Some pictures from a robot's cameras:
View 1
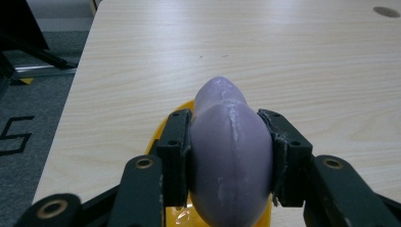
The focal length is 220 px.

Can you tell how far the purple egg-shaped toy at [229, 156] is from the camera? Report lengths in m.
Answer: 0.071m
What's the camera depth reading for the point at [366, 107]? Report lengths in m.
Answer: 0.247m
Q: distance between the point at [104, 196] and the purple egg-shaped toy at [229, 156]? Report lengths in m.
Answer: 0.040m
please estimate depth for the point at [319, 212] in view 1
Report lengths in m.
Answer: 0.064m
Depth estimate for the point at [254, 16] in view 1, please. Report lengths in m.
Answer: 0.384m
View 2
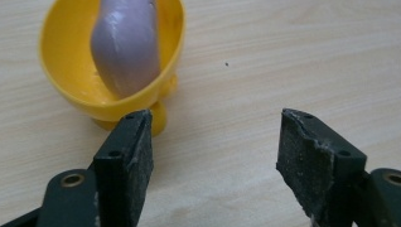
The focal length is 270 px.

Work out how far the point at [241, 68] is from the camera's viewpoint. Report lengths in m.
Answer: 0.210m
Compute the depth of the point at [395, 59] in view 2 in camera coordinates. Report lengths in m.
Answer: 0.235m
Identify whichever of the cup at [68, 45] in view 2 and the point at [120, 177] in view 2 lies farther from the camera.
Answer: The cup at [68, 45] in view 2
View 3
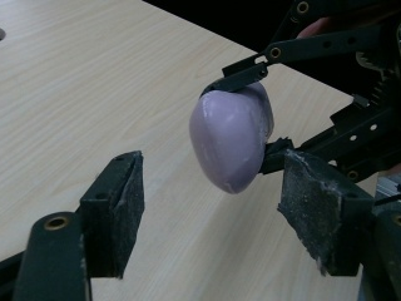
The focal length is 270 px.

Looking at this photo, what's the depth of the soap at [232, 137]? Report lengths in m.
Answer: 0.128m
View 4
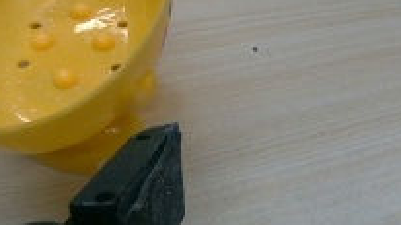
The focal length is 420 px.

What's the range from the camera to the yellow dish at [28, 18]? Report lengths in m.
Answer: 0.169m
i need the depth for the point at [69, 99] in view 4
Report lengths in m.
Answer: 0.149m
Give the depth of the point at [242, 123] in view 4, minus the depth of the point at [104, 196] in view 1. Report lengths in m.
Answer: 0.104m
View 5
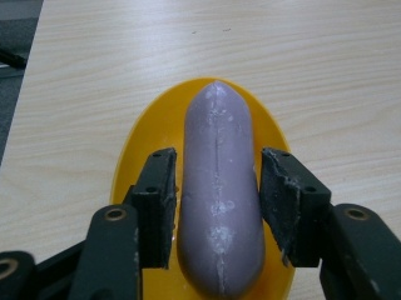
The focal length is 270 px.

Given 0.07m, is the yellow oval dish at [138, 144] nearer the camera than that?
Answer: No
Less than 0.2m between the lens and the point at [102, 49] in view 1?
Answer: No
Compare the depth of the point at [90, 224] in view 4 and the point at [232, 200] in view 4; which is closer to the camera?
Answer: The point at [90, 224] in view 4
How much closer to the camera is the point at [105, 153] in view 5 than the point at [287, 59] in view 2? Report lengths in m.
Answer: 0.042m
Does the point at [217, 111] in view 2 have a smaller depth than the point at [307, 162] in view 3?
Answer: No
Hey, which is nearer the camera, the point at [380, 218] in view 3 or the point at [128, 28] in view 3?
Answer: The point at [380, 218] in view 3
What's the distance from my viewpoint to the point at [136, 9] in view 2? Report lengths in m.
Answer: 0.126m
